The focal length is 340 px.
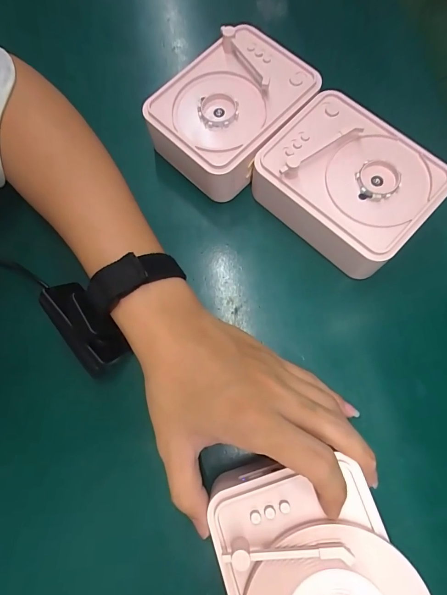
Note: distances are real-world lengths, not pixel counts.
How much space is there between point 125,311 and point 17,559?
0.663 ft

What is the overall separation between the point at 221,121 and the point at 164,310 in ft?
0.51

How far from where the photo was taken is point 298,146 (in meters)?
0.26

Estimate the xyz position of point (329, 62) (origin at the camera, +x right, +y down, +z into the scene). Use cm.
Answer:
(16.3, -36.2, 52.1)

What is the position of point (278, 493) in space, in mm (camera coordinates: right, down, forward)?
(33, 118, 205)

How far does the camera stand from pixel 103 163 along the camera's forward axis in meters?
0.26

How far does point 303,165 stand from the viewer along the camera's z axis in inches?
9.84

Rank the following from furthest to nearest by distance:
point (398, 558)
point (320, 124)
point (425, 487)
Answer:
point (320, 124) → point (425, 487) → point (398, 558)

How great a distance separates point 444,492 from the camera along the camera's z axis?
0.24 m

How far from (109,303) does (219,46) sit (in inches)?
9.34

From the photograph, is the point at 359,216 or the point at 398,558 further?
the point at 359,216

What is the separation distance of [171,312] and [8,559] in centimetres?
21.9

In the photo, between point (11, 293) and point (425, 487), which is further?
point (11, 293)

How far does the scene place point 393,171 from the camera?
25.1 cm

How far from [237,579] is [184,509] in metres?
0.05

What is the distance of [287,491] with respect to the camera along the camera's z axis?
0.20 meters

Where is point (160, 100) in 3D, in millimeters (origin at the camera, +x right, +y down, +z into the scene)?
(-52, -163, 280)

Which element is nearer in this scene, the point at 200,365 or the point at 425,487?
the point at 200,365

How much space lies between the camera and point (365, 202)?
0.25m

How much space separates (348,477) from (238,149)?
0.24 m

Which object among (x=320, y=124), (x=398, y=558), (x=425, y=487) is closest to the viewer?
(x=398, y=558)

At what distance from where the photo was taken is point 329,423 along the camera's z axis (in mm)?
203

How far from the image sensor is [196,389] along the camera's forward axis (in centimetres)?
20.6
